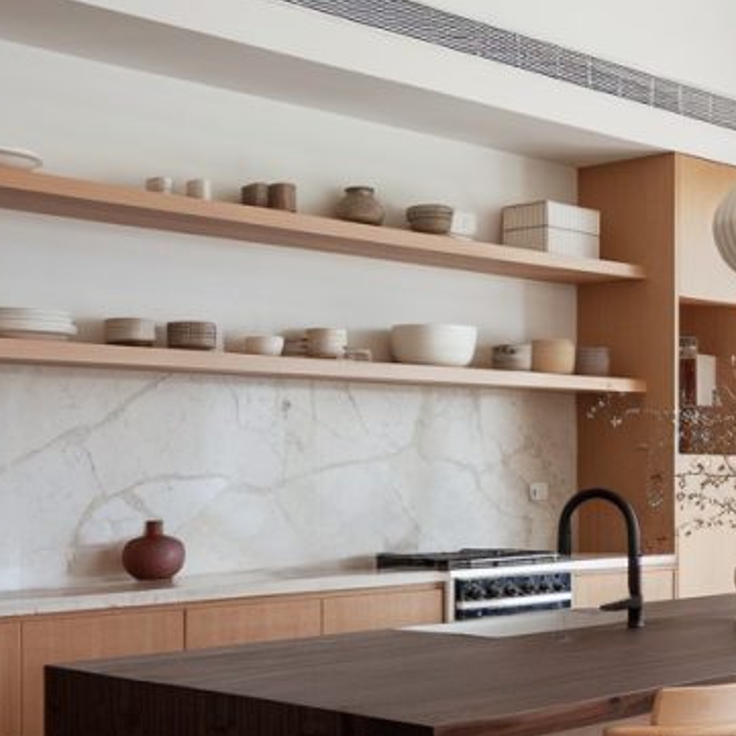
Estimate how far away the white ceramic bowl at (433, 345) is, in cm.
533.2
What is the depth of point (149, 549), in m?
4.438
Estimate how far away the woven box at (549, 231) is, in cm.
582.8
